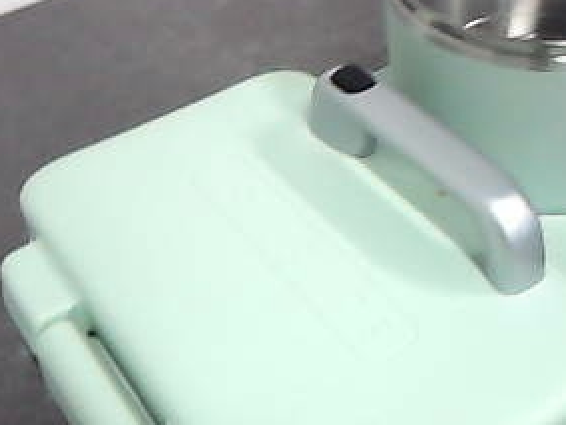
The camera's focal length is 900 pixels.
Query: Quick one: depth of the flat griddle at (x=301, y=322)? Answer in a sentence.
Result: The camera is separated from the flat griddle at (x=301, y=322) by 0.350 meters.
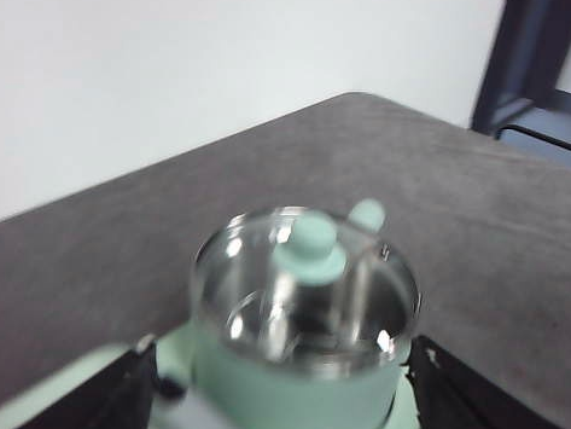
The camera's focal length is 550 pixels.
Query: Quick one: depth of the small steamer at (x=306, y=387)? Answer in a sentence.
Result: The camera is separated from the small steamer at (x=306, y=387) by 0.316 meters.
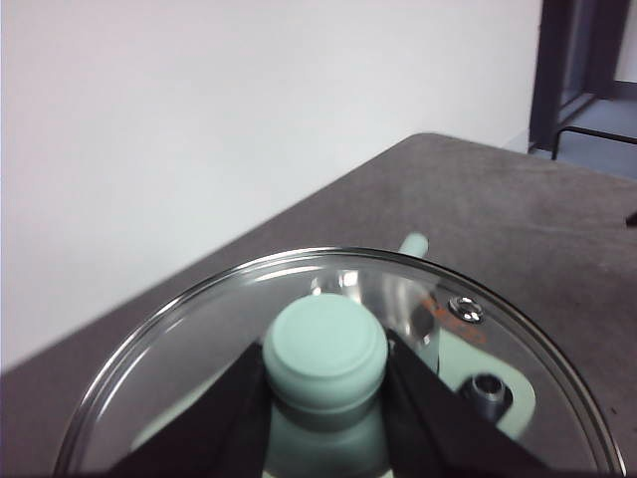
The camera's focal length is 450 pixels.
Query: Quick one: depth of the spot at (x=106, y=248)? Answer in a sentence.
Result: The camera is separated from the spot at (x=106, y=248) by 0.682 meters.
